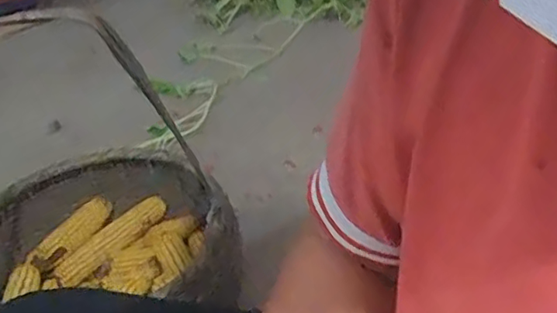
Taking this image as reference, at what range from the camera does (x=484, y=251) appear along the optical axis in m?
0.223

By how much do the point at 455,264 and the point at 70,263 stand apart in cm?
90.0

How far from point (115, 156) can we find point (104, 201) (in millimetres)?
91

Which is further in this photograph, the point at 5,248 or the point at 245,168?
the point at 245,168

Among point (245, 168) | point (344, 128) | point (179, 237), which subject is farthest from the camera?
point (245, 168)

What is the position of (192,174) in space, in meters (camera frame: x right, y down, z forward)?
(-0.146, 0.031, 0.999)

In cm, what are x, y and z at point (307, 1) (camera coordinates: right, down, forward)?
(10.7, -57.3, 217.3)

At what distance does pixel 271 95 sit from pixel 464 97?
5.050ft

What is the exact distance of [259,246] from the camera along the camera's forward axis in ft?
3.853

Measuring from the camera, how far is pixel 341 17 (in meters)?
2.128

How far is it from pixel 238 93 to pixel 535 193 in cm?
156.9

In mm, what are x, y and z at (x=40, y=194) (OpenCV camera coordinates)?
(-379, 61, 940)

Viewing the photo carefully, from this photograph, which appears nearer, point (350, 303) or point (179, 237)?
point (350, 303)

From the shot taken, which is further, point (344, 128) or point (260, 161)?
point (260, 161)

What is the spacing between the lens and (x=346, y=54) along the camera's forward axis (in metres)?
1.880

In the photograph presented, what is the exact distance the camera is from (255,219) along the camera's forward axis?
4.213ft

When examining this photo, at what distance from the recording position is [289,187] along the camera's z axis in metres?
1.372

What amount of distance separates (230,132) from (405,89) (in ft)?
4.422

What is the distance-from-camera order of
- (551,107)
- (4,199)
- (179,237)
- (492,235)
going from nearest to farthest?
(551,107) → (492,235) → (4,199) → (179,237)

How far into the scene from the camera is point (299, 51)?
1944 millimetres

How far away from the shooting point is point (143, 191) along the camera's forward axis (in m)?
1.051

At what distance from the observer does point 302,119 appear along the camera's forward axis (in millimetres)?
1653
